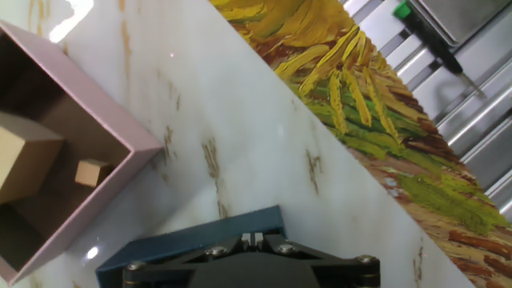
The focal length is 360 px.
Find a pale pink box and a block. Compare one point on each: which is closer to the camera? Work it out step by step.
Pale pink box: at (50, 92), depth ~ 33.7 cm
Block: at (30, 143), depth ~ 28.8 cm
Compare the depths: 28.8 < 33.7
Closer to the camera: block
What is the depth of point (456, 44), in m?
0.320
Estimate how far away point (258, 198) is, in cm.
33.9
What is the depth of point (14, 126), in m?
0.296
